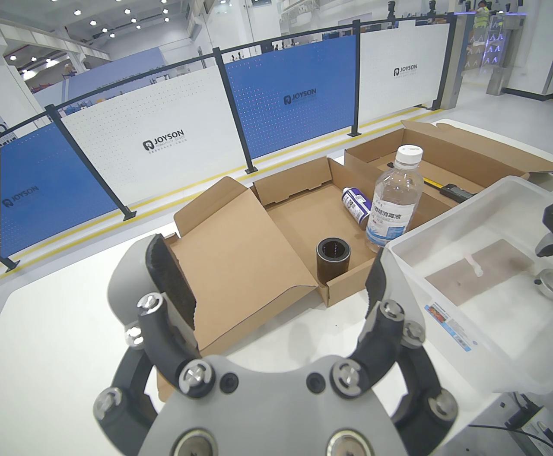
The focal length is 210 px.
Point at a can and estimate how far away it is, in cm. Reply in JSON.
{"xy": [355, 202], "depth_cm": 42.1}
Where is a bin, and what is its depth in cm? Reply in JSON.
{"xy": [432, 297], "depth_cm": 23.0}
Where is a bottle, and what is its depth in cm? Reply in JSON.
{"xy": [395, 202], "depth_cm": 29.0}
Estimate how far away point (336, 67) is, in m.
2.152
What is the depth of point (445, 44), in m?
2.333
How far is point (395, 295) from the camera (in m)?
0.091
